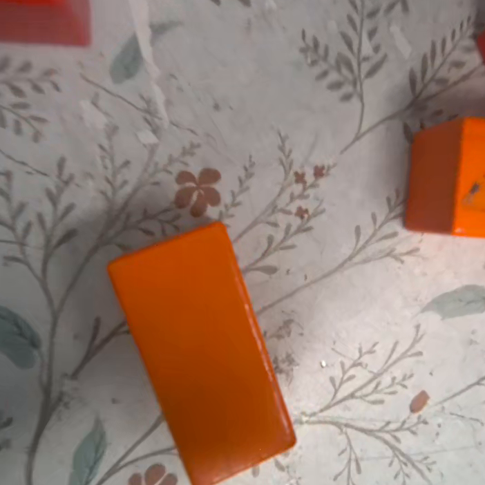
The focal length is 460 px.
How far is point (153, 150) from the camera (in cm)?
13.1
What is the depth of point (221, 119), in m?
0.134
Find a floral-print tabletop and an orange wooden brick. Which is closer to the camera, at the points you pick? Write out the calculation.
Floral-print tabletop: at (419, 441), depth ≈ 16.2 cm
Orange wooden brick: at (200, 354), depth ≈ 11.2 cm
Comparison: 11.2 < 16.2
Closer: orange wooden brick
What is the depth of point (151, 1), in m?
0.126
